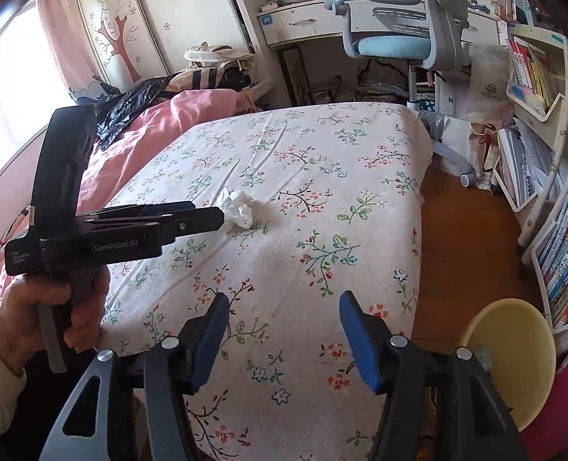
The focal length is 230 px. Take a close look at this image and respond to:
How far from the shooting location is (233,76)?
0.865 m

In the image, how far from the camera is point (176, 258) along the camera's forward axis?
0.206m

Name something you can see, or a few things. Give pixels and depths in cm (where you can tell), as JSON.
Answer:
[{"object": "pink quilt", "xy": [132, 137], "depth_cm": 52.7}, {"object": "yellow bin", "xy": [511, 357]}, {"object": "tissue", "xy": [238, 209], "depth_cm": 21.1}, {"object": "desk chair", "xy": [401, 35]}, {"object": "black bag", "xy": [132, 99], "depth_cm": 77.7}]

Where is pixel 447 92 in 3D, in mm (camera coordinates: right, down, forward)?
(749, -647, 731)

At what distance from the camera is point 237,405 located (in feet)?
0.327

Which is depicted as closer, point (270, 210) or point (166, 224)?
point (166, 224)

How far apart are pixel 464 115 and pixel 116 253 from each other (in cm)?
103.9

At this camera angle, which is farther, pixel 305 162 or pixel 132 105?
pixel 132 105

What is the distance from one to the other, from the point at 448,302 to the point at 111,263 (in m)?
0.674

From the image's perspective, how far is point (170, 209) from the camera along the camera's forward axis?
0.705 ft

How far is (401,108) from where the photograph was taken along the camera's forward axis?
0.323 m

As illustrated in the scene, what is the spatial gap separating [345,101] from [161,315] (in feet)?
4.840

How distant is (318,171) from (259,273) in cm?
13.2

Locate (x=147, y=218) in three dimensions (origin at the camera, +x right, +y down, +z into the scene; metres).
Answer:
(-0.086, -0.008, 0.130)

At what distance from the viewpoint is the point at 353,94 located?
1224 millimetres

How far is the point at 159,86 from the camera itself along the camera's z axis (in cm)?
69.7

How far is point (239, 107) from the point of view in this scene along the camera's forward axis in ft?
2.359

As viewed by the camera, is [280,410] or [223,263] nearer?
[280,410]
